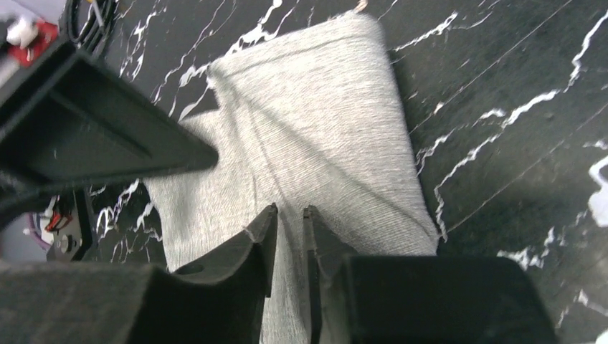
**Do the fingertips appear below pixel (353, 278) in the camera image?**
No.

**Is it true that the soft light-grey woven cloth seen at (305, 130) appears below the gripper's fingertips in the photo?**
No.

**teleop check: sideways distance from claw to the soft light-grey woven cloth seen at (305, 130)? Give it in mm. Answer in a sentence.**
The left-right offset of the soft light-grey woven cloth with respect to the end effector is 8 mm to the right.

